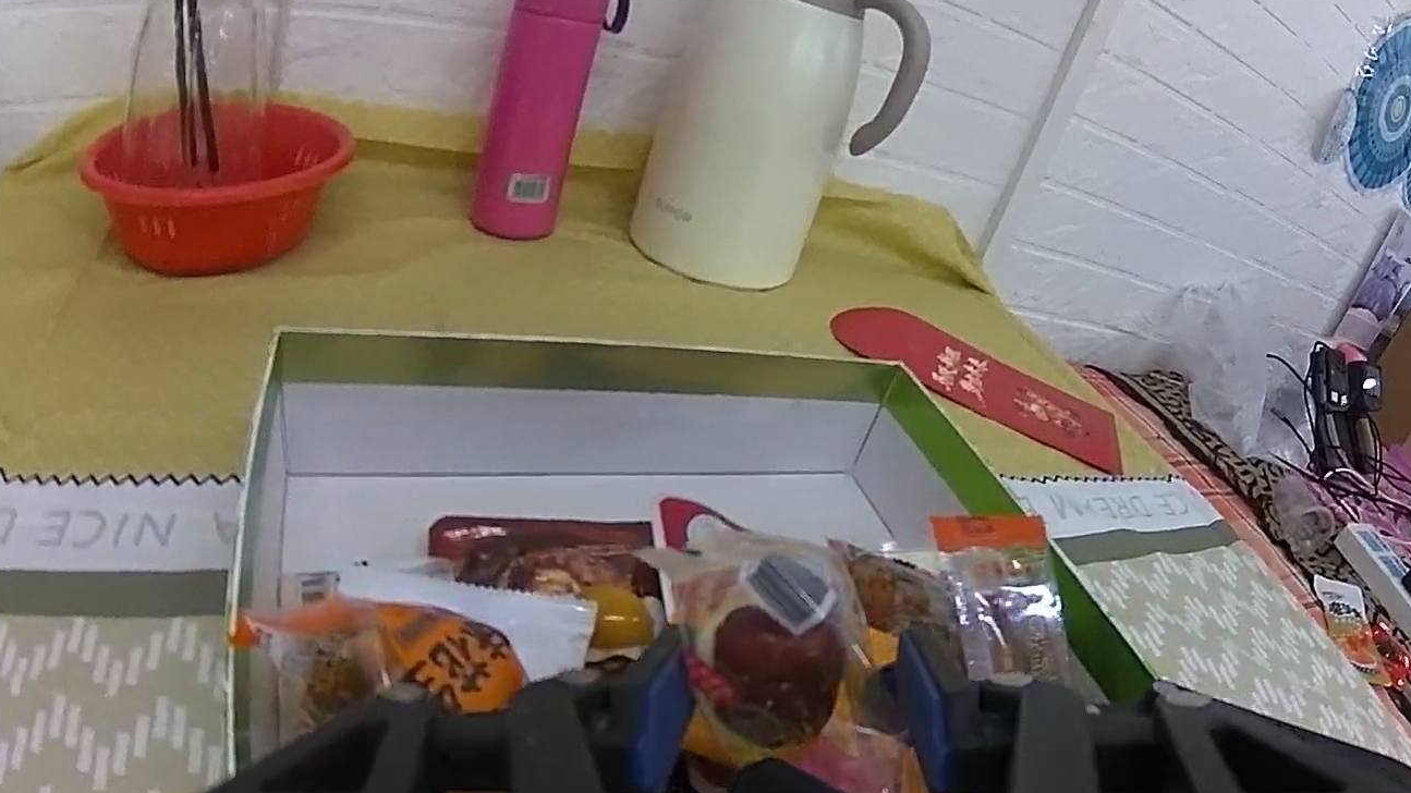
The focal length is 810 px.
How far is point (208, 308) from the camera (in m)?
0.336
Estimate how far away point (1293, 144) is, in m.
0.902
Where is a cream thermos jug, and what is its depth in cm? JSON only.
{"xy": [761, 104], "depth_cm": 50.5}
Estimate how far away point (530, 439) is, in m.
0.318
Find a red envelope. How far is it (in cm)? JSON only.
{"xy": [981, 387], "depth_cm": 56.8}
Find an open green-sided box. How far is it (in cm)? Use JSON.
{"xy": [948, 440], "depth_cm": 35.6}
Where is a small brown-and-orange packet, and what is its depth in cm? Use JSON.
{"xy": [1001, 582], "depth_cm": 26.0}
